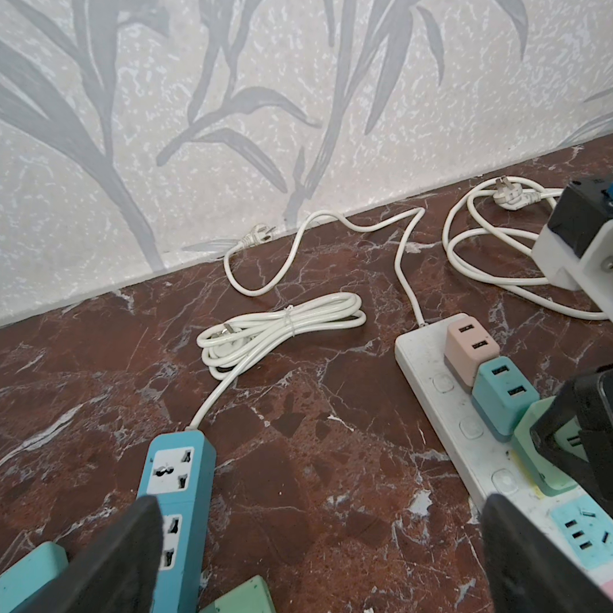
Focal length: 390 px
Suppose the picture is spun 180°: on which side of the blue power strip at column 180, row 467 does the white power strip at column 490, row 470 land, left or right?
left

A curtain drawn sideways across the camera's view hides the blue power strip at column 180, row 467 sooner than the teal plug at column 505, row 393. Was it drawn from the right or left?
left

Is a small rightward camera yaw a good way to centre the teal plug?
yes

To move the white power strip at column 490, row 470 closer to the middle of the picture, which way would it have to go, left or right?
left

